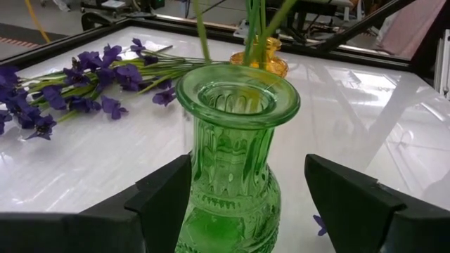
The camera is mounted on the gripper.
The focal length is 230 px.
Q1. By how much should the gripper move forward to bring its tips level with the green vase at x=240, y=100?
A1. 0.9 centimetres

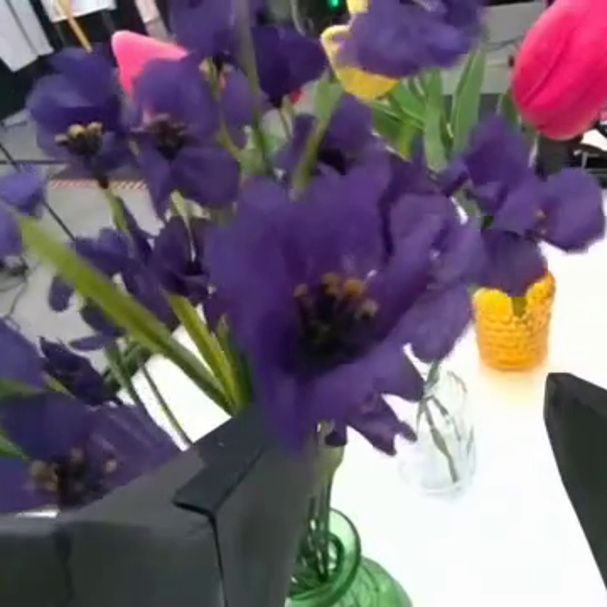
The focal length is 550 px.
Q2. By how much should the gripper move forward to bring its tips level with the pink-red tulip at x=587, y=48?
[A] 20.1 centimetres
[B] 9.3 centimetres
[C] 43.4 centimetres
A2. B

